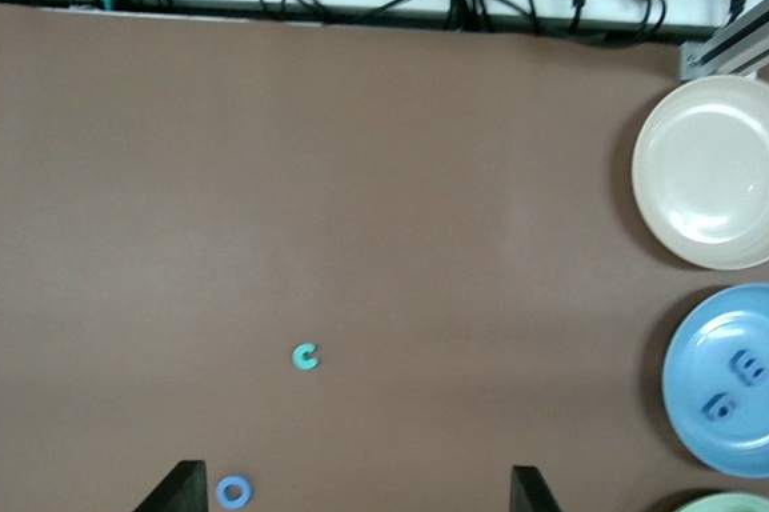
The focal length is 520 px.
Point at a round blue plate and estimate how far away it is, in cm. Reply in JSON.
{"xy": [739, 386], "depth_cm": 54.4}
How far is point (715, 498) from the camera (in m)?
0.53
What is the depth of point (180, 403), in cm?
51.7
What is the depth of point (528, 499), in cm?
12.9
